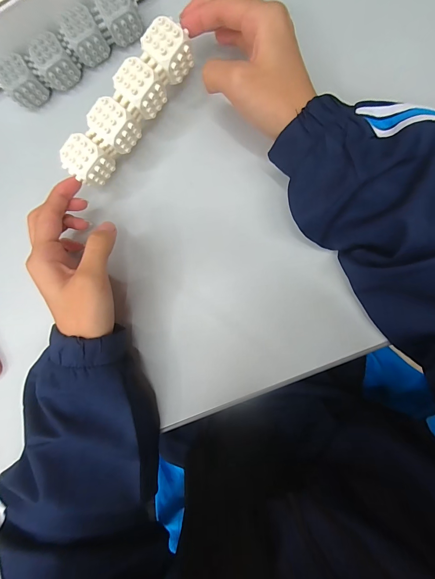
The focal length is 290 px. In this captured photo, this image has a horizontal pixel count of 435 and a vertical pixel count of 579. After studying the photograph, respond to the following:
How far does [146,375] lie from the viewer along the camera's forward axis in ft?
0.950

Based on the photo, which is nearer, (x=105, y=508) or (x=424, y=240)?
(x=424, y=240)

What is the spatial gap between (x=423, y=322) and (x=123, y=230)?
0.924 feet

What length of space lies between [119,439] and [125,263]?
0.162 metres

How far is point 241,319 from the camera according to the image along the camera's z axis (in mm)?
282

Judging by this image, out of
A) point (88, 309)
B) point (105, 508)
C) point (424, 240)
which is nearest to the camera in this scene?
point (424, 240)

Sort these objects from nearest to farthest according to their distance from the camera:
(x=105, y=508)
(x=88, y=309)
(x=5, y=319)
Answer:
(x=88, y=309) < (x=105, y=508) < (x=5, y=319)

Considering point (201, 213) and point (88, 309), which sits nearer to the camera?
point (88, 309)

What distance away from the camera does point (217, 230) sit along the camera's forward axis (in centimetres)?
28.0

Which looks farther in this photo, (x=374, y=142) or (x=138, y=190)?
(x=138, y=190)

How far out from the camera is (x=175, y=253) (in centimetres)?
28.5

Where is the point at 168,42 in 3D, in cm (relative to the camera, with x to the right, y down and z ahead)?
(-3.8, -19.3, 22.7)

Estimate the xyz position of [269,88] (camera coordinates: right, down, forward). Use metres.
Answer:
(0.036, -0.141, 0.203)

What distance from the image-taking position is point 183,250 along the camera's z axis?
283 millimetres

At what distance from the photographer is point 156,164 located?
28.6 cm

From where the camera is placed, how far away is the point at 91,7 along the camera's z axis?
260mm

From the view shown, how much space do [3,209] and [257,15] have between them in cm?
33.1

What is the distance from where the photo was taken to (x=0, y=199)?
1.128 feet

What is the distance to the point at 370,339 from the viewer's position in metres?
0.268

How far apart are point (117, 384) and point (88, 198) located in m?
0.185

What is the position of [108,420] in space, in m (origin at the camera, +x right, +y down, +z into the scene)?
(-0.091, 0.109, 0.241)

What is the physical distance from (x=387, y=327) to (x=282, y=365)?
9.8 centimetres

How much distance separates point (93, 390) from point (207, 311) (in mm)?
119
